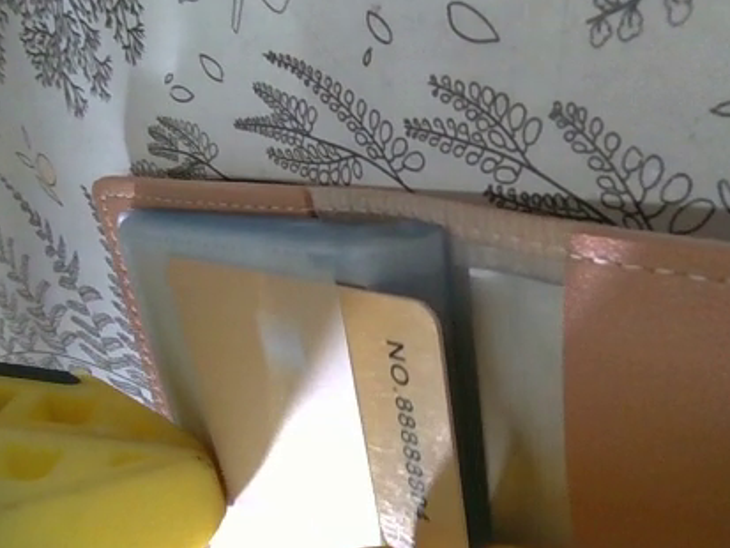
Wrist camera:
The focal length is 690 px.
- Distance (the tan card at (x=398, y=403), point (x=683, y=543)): 3.5 centimeters
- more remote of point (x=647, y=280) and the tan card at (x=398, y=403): the tan card at (x=398, y=403)
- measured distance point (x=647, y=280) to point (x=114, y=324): 13.5 centimeters
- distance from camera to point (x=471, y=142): 7.9 centimeters
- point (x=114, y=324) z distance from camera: 16.6 centimeters
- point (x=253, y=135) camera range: 10.6 centimeters
